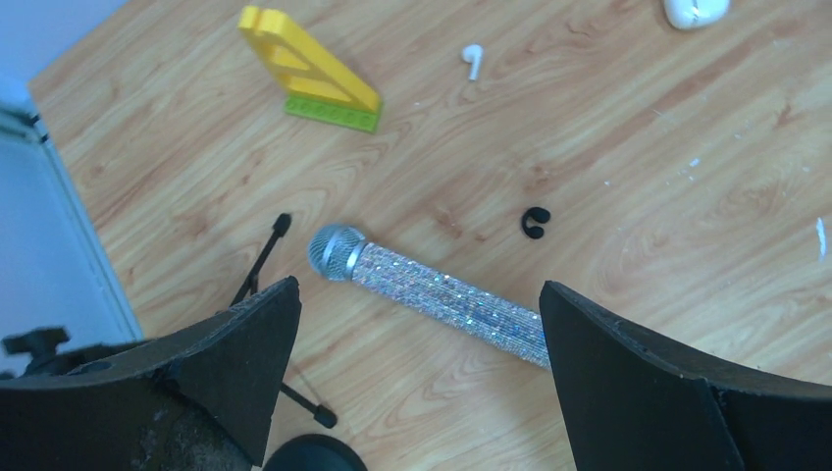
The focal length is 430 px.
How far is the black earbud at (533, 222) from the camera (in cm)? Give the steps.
Actual size ≈ 2.6 cm
Endpoints: (528, 236), (540, 207)
Apparent size = sqrt((540 - 528)^2 + (236 - 207)^2) = 31 px
Distance from the camera = focal length * actual size / apparent size = 430 * 2.6 / 31 = 36.1 cm
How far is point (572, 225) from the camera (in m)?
0.36
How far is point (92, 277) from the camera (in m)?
0.48
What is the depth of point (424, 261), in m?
0.38
